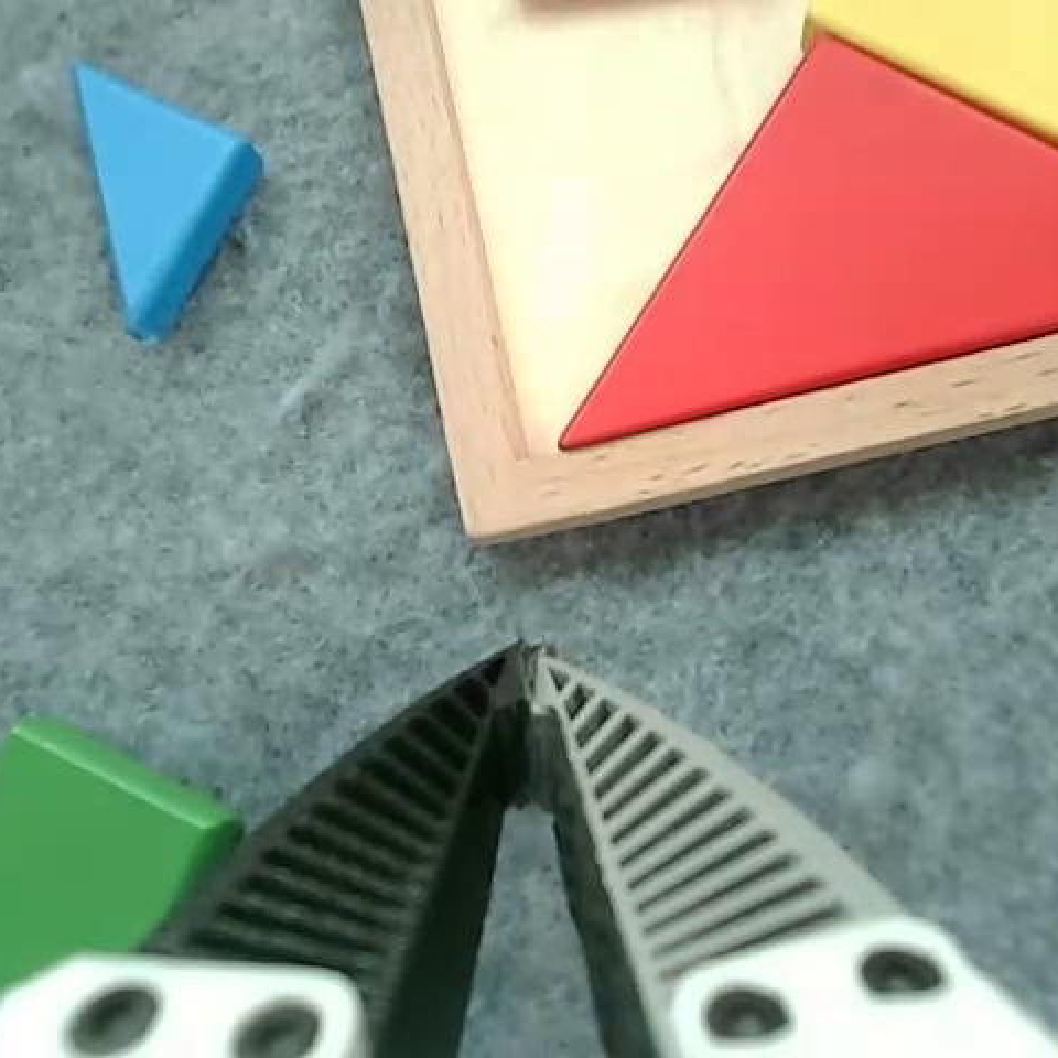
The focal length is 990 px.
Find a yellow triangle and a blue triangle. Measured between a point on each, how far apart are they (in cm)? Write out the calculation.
Yellow triangle: pixel (1050, 76), depth ≈ 13.1 cm
Blue triangle: pixel (164, 186), depth ≈ 15.0 cm
Offset in the image plane ≈ 12.4 cm
Depth offset = 15.0 - 13.1 = 1.9 cm
Total distance = √(offset in the image plane² + depth offset²) = √(12.4² + 1.9²) = 12.5 cm
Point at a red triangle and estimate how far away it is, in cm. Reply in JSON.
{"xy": [895, 245], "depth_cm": 13.1}
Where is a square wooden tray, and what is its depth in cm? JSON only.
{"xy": [459, 331], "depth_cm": 14.0}
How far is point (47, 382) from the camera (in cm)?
15.7
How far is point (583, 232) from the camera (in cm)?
14.5
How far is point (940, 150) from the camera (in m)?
0.132
